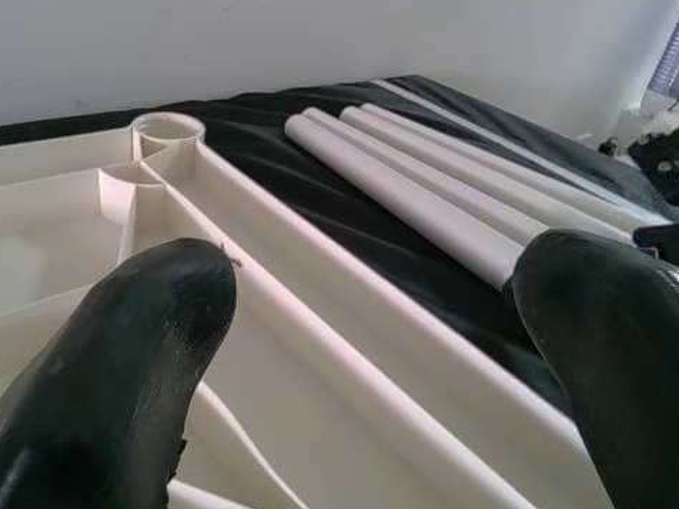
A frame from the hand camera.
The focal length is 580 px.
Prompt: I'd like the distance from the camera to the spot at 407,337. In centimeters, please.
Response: 33.5 cm.

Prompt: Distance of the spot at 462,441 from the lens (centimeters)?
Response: 28.3 cm.

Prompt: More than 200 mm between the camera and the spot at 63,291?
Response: Yes.

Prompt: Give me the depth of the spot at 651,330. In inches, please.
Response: 2.8 in.

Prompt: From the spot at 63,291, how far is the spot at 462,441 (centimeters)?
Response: 23.3 cm.

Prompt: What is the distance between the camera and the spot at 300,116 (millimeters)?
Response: 600 mm.

